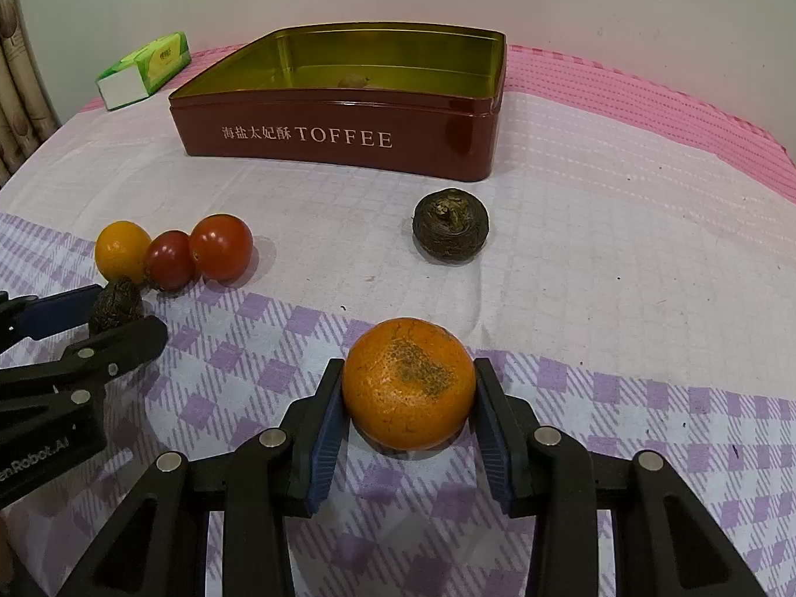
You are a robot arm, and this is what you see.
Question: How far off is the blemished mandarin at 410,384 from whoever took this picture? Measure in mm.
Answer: Roughly 93 millimeters from the viewpoint.

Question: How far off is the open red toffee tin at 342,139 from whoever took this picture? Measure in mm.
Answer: Roughly 191 millimeters from the viewpoint.

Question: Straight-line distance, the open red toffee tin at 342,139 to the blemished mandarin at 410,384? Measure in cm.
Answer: Estimated: 15.0 centimeters.

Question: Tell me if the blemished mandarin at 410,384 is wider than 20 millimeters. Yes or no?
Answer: Yes

